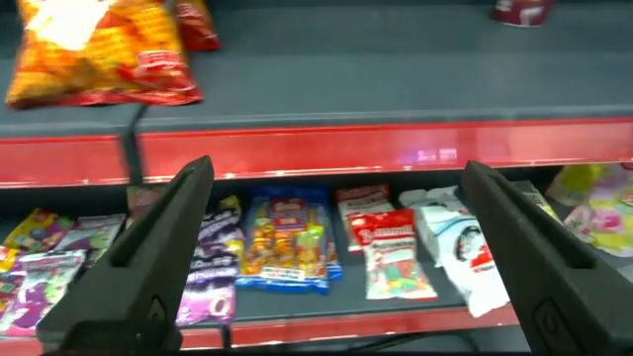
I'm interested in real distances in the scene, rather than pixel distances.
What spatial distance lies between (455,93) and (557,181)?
604 millimetres

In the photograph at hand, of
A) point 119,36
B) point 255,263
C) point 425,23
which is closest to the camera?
point 119,36

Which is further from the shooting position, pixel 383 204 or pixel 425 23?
pixel 383 204

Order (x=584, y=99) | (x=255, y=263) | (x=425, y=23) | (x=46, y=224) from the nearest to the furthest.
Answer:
(x=584, y=99) < (x=425, y=23) < (x=255, y=263) < (x=46, y=224)

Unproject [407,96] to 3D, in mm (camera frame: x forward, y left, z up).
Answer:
(285, -82, 77)

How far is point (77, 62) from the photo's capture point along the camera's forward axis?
0.242 m

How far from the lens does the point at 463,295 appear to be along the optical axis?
569 millimetres

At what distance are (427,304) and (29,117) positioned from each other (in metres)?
0.590

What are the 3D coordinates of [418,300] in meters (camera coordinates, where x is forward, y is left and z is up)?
(0.573, -0.183, -0.204)

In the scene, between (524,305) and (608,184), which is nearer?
(524,305)

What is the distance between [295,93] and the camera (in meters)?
0.289

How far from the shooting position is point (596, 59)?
1.137 feet

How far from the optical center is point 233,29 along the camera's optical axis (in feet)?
1.309

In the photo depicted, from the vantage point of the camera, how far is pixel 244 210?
67.5 cm

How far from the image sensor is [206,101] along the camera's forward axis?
278 millimetres

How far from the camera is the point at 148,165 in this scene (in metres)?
0.254

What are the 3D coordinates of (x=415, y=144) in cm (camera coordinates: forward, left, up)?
(25.4, -7.9, 3.1)

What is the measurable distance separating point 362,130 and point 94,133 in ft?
0.671

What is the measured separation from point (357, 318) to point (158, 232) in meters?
0.536

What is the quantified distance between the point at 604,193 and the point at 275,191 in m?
0.642

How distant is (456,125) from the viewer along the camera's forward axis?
25.4 cm

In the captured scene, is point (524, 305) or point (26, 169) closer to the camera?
point (524, 305)

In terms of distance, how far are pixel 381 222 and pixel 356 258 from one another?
8.6 centimetres
